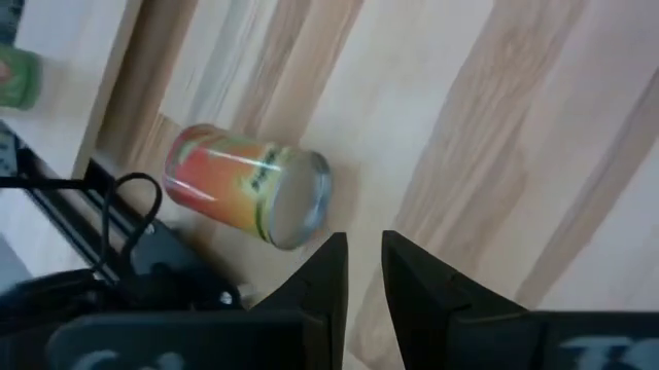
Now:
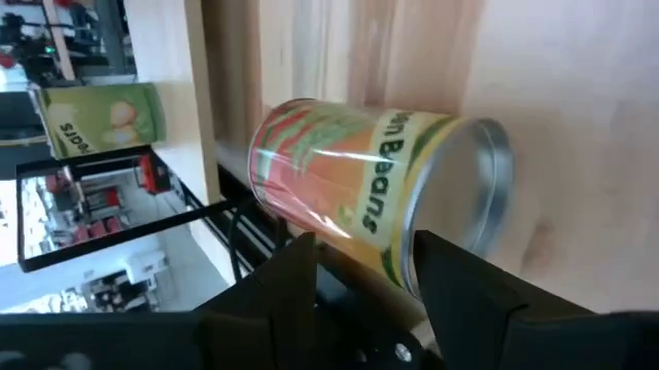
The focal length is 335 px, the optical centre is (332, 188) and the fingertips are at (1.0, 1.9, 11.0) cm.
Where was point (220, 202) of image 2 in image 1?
[74, 181]
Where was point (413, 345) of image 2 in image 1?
[235, 293]
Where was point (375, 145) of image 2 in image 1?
[261, 157]
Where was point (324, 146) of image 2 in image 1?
[227, 152]
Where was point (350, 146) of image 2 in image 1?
[245, 155]
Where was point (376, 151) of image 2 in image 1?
[261, 160]
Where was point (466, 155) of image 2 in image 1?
[307, 173]
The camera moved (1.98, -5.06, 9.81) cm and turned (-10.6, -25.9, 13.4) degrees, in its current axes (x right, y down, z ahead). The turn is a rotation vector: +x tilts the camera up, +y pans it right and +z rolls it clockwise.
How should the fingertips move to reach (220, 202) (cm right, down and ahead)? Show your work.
Match in image 1: (74, 181)
Lens distortion: small
Without the rotation = (74, 181) rotated by (10.6, 25.9, -13.4) degrees = (259, 159)
Shift in y = 159 - 202 = -43 px
Pixels from centre = 159 - 188 = -29 px
Depth = (focal length * move down - pixels from centre * move ahead) / shift = (335 * (-5.06) - (-29) * 9.81) / (-43) = (-1695.1 - (-284.49)) / (-43) = -1410.61 / (-43) = 32.8 cm
Right of the camera = (x - centre x) * depth / focal length = (220 - 332) * 32.8 / 335 = -11.0 cm
Down from the camera = (y - centre y) * depth / focal length = (202 - 188) * 32.8 / 335 = 1.4 cm
Offset = (right, down, depth) - fingertips = (-11.0, 1.4, 32.8) - (1.0, 1.9, 11.0) = (-12.0, -0.5, 21.8) cm
Between the fingers? no
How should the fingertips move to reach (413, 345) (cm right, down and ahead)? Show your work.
Match in image 1: (235, 293)
Lens distortion: small
Without the rotation = (235, 293) rotated by (10.6, 25.9, -13.4) degrees = (408, 228)
Shift in y = 228 - 345 = -117 px
Pixels from centre = 228 - 188 = 40 px
Depth = (focal length * move down - pixels from centre * move ahead) / shift = (335 * (-5.06) - 40 * 9.81) / (-117) = (-1695.1 - 392.4) / (-117) = -2087.5 / (-117) = 17.8 cm
Right of the camera = (x - centre x) * depth / focal length = (413 - 332) * 17.8 / 335 = 4.3 cm
Down from the camera = (y - centre y) * depth / focal length = (345 - 188) * 17.8 / 335 = 8.3 cm
Offset = (right, down, depth) - fingertips = (4.3, 8.3, 17.8) - (1.0, 1.9, 11.0) = (3.3, 6.4, 6.8) cm
Between the fingers? no
